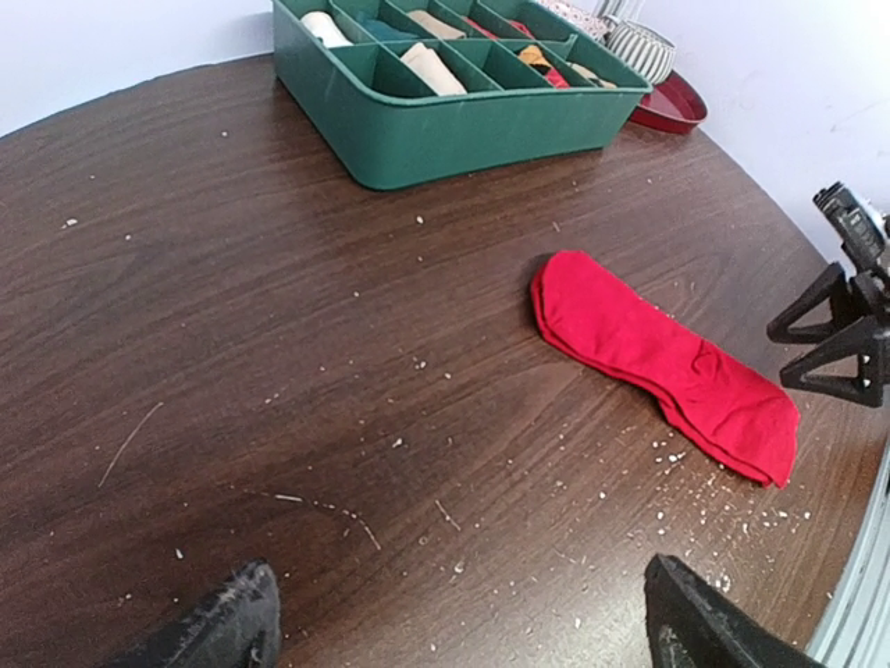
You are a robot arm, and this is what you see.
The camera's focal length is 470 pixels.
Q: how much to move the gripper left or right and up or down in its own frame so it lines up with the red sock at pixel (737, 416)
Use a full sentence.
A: Aligning the claw with the red sock at pixel (737, 416) in gripper coordinates takes 193 millimetres to the right and 79 millimetres down.
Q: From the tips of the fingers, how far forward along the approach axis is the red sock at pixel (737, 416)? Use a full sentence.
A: The axial distance from the jaws to the red sock at pixel (737, 416) is 180 millimetres.
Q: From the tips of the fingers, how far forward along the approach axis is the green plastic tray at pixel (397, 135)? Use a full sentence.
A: The axial distance from the jaws to the green plastic tray at pixel (397, 135) is 237 millimetres.
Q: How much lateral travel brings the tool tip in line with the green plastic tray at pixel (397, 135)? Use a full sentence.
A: Centering the tool tip on the green plastic tray at pixel (397, 135) calls for a sideways translation of 43 millimetres to the left.
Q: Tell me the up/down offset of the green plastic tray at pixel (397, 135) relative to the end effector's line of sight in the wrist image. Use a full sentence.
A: On the wrist cam picture, the green plastic tray at pixel (397, 135) is away from where the fingers aim, vertically, by 93 millimetres up.
